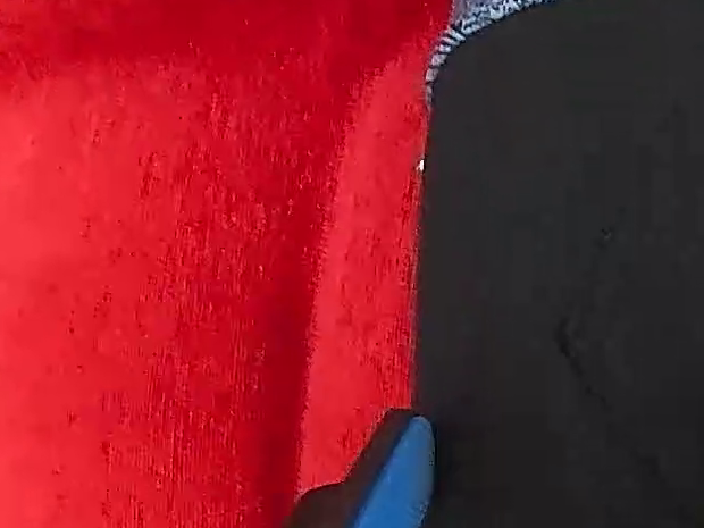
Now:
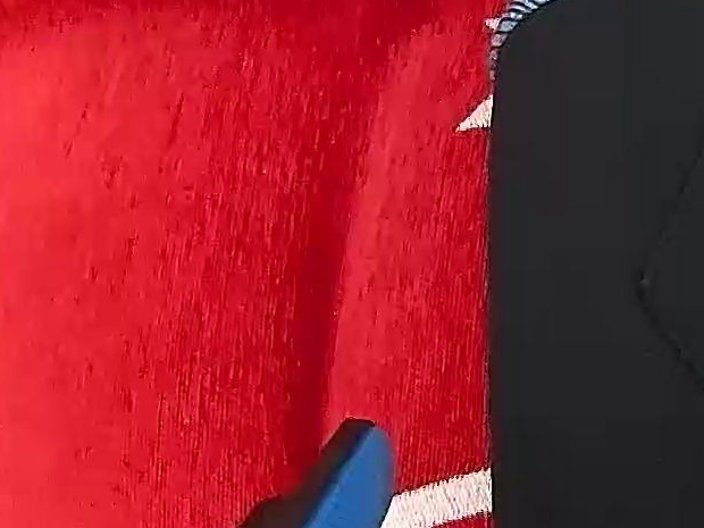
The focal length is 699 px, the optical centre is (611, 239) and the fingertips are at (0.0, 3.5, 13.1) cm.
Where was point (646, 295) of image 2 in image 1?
[570, 345]
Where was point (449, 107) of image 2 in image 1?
[409, 146]
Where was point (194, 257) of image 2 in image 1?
[166, 308]
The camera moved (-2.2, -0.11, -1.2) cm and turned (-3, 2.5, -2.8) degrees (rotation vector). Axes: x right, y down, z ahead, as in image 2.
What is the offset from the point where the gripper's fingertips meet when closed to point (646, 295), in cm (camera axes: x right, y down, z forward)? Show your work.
Match in image 1: (570, 345)
Lens distortion: small
Without the rotation = (570, 345) rotated by (3, -2.5, 2.8) degrees = (535, 305)
Disparity in x = 535 - 646 = -111 px
Pixels from centre = 535 - 611 = -76 px
Depth = (focal length * move right - pixels from centre * move ahead) / disparity = (699 * (-2.2) - (-76) * (-1.2)) / (-111) = (-1537.8 - 91.2) / (-111) = -1629 / (-111) = 14.7 cm
Right of the camera = (x - centre x) * depth / focal length = (646 - 611) * 14.7 / 699 = 0.7 cm
Down from the camera = (y - centre y) * depth / focal length = (295 - 239) * 14.7 / 699 = 1.2 cm
Offset = (right, down, depth) - fingertips = (0.7, 1.2, 14.7) - (0.0, 3.5, 13.1) = (0.7, -2.3, 1.6) cm
Between the fingers? no
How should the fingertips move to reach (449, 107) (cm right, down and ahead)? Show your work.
Match in image 1: (409, 146)
Lens distortion: small
Without the rotation = (409, 146) rotated by (3, -2.5, 2.8) degrees = (379, 96)
Disparity in x = 379 - 449 = -70 px
Pixels from centre = 379 - 611 = -232 px
Depth = (focal length * move right - pixels from centre * move ahead) / disparity = (699 * (-2.2) - (-232) * (-1.2)) / (-70) = (-1537.8 - 278.4) / (-70) = -1816.2 / (-70) = 25.9 cm
Right of the camera ≈ -6.3 cm
Down from the camera ≈ -5.1 cm
Offset = (right, down, depth) - fingertips = (-6.3, -5.1, 25.9) - (0.0, 3.5, 13.1) = (-6.3, -8.6, 12.8) cm
Between the fingers? no
